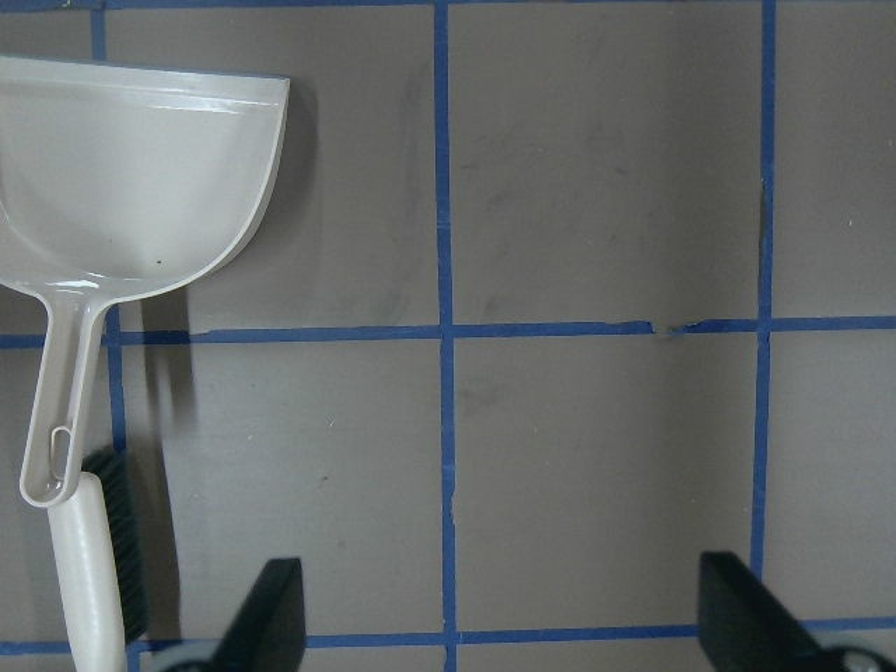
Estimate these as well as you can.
Operator: As the gripper's camera sees it, which way, up or down, to aim at the white dustpan at column 137, row 174?
Robot: up
Operator: What's the approach distance from the fingertips to the dustpan handle at column 53, row 448, in centimeters? Digits only.
Robot: 23.5
Operator: Find the left/right offset of the white dustpan at column 137, row 174 relative to the tips of the gripper. In centimeters, please.
Robot: left 23.7
